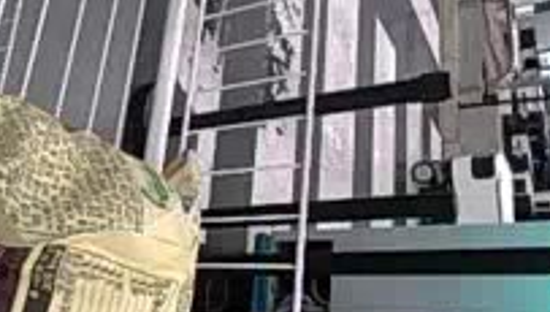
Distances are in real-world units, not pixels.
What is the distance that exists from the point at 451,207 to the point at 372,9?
10.369 feet

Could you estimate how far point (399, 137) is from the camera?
4938 mm

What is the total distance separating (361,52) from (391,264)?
2928 millimetres

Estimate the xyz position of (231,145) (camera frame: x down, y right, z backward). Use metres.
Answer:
(-0.047, -0.202, -2.635)

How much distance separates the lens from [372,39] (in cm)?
427.4

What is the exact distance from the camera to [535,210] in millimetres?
9000

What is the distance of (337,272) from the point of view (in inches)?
51.28

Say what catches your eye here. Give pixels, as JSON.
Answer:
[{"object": "snack bag", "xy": [69, 174]}]

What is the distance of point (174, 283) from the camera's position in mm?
240

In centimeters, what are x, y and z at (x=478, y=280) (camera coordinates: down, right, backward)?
(37.9, 59.9, -187.2)

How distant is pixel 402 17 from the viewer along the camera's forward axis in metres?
5.13

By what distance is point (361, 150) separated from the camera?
395.8cm

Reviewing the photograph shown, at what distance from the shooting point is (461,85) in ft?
22.43
